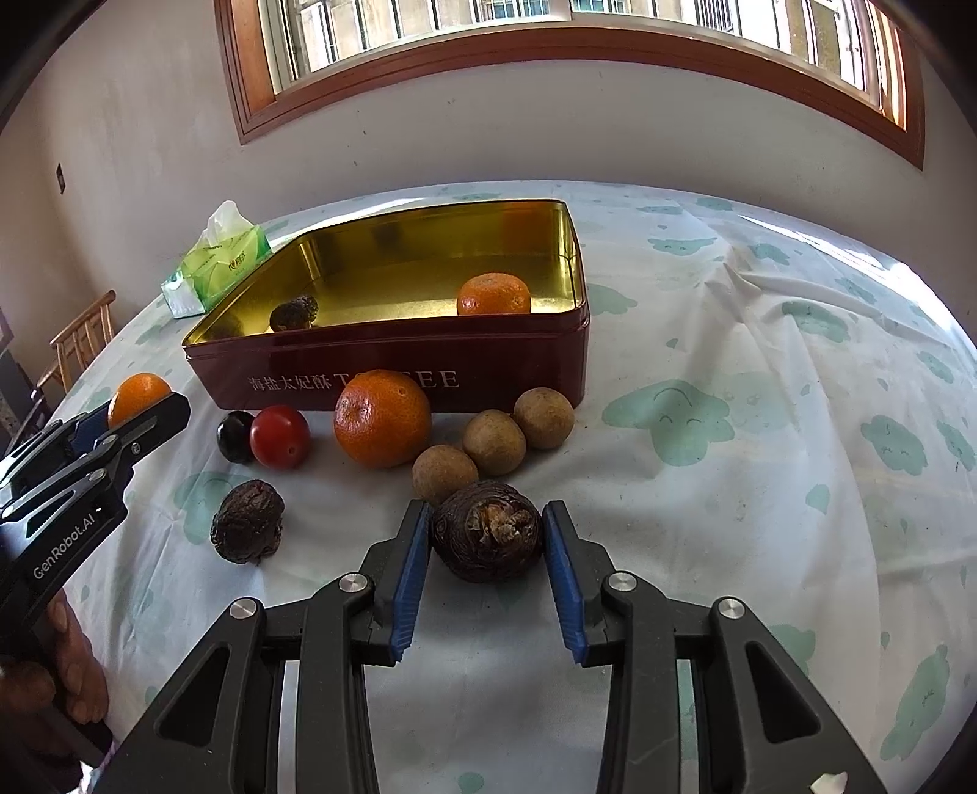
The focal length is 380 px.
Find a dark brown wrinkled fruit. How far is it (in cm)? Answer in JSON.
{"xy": [486, 530], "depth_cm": 10.5}
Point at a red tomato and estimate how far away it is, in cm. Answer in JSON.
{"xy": [279, 431], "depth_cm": 15.0}
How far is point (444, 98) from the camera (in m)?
0.493
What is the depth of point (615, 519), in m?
0.128
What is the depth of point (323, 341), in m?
0.152
